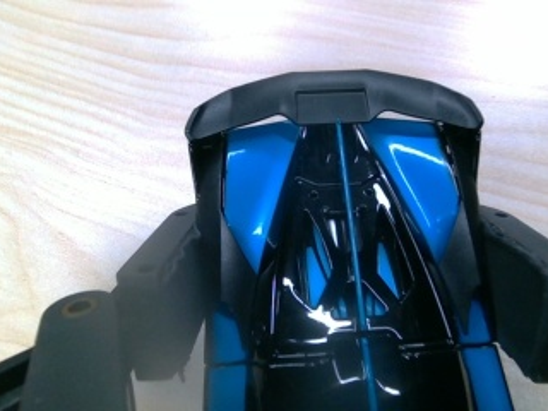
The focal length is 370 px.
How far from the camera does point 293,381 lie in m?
0.070

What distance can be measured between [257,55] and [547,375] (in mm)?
146

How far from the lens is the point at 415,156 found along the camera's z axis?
7.8cm

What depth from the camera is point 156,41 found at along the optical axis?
0.171 metres

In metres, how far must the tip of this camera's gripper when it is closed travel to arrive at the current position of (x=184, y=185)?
0.057

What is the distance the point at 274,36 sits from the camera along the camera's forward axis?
0.535ft

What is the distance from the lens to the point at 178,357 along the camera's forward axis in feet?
0.240

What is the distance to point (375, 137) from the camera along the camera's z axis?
0.079 meters

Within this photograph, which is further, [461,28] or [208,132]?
[461,28]

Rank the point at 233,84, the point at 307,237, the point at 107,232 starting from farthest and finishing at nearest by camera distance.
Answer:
the point at 233,84 → the point at 107,232 → the point at 307,237

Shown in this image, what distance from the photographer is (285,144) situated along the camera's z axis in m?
0.081

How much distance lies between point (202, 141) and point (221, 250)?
0.082 feet

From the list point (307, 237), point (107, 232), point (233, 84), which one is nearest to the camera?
point (307, 237)

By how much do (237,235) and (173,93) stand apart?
0.100m

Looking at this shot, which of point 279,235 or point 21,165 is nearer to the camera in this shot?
point 279,235

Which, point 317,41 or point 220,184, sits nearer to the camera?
point 220,184

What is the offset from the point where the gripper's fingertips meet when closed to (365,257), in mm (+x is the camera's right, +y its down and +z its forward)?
(1, 4, -37)

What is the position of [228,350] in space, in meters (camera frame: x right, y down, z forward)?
(-0.009, 0.029, 0.074)

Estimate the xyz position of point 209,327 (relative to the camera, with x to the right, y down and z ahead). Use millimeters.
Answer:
(-13, 25, 77)

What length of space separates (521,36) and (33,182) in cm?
20.2

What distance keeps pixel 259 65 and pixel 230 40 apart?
0.070ft

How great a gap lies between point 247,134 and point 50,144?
10.9cm

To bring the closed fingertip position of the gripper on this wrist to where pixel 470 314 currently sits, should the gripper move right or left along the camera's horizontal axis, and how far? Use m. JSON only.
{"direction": "right", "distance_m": 0.022}

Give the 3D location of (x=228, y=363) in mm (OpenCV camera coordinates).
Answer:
(-9, 31, 73)

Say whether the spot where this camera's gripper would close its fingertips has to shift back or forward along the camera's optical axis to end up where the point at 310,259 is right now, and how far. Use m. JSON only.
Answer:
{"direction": "back", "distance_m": 0.036}

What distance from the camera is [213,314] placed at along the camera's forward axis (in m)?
0.077

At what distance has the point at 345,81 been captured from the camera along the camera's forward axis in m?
0.081
